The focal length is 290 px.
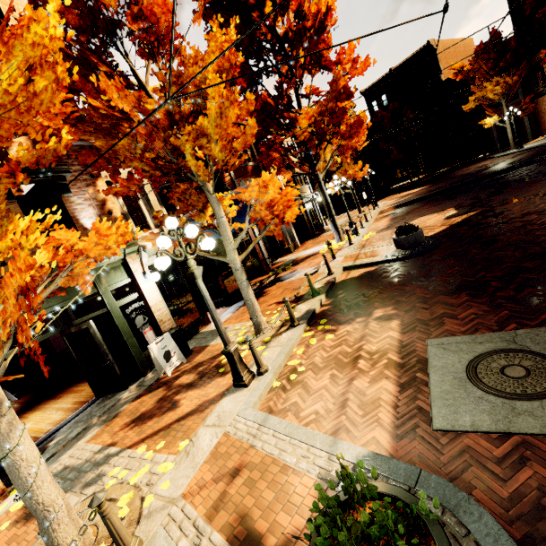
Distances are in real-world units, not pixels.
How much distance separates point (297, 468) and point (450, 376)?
2572mm

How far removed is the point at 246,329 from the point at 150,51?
7594mm

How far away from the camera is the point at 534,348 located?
4.18m

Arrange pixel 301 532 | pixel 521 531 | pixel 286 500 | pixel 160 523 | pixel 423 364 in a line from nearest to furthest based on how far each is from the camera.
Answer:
pixel 521 531
pixel 301 532
pixel 286 500
pixel 160 523
pixel 423 364

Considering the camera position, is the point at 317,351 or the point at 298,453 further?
the point at 317,351

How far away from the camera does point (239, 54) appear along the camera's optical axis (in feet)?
21.3

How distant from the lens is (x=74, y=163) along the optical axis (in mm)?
8043

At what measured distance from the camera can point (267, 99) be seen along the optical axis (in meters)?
12.1

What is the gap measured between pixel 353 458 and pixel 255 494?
4.23 feet

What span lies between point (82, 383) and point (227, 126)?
10050 millimetres

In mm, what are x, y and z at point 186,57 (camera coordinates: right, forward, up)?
(-1890, 6122, 4669)

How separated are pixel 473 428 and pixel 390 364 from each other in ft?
5.59

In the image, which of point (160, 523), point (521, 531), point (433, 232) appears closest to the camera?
point (521, 531)

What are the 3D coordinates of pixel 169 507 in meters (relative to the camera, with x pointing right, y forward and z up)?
(-1.38, 3.84, -3.10)

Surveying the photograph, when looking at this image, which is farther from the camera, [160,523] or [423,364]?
[423,364]

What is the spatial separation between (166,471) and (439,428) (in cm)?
398

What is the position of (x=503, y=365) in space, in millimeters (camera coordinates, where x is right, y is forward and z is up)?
(3237, 4104, -1295)

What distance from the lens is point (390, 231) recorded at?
1505cm

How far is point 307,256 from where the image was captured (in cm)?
1660

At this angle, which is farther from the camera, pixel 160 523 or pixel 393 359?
pixel 393 359

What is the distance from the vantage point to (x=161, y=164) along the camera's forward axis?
25.7 feet

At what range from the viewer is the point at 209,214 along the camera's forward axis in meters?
8.34

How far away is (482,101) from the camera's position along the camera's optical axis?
27295 millimetres
